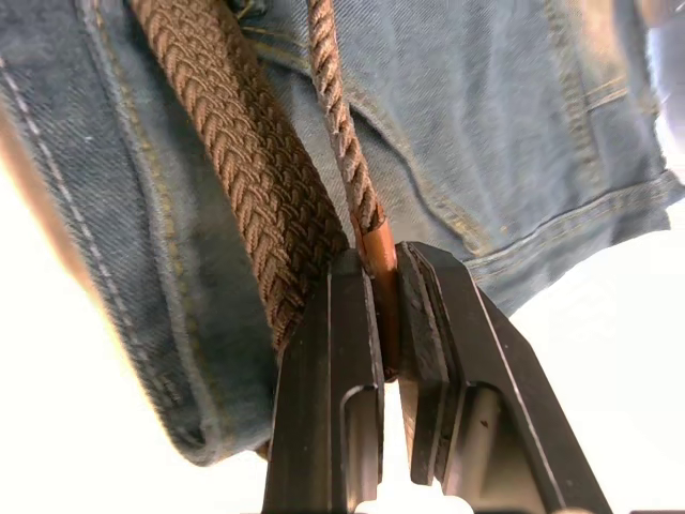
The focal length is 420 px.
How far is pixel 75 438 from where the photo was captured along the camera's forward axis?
0.300 feet

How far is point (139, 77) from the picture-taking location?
0.318 feet

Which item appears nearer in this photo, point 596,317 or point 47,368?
point 47,368

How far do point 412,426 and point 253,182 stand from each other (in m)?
0.059

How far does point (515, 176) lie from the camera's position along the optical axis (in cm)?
20.2

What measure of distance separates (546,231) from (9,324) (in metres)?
0.217

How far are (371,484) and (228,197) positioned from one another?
0.205ft

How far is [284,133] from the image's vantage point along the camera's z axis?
0.100 meters

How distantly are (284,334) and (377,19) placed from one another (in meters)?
0.122

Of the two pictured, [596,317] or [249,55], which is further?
[596,317]

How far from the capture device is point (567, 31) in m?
0.253

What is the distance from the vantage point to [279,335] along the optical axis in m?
0.088

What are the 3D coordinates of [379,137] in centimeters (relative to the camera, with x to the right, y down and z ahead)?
(1.3, -4.1, 15.1)

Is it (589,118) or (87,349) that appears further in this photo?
(589,118)

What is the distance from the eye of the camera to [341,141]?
0.293ft

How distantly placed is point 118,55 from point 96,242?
4.3 cm

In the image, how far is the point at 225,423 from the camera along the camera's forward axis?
99 mm

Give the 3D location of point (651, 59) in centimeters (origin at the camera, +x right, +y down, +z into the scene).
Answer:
(26.6, -16.7, 36.0)

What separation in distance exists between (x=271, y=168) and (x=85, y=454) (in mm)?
76

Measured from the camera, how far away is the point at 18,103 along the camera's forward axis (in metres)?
0.087

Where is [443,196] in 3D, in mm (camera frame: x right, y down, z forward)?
(40, -22, 168)
